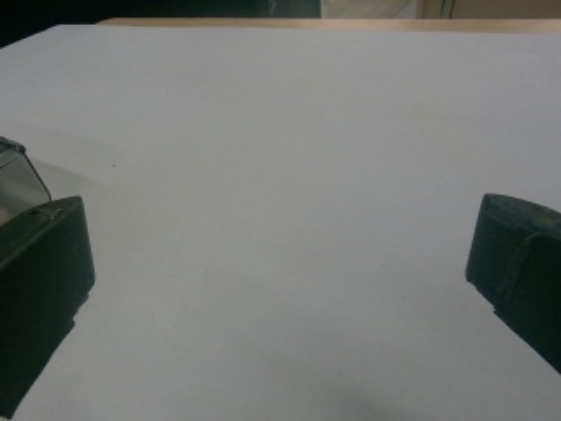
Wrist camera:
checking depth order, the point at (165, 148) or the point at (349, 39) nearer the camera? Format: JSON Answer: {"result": "point at (165, 148)"}
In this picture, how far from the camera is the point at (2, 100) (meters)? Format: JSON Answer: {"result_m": 0.399}
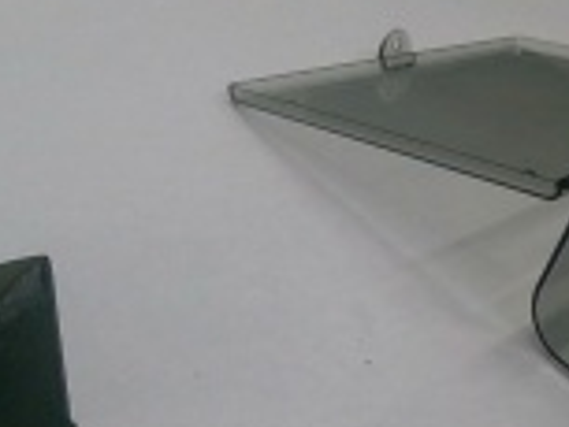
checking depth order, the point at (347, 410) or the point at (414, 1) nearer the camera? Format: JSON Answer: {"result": "point at (347, 410)"}
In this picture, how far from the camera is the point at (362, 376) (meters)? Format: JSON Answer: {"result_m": 0.184}
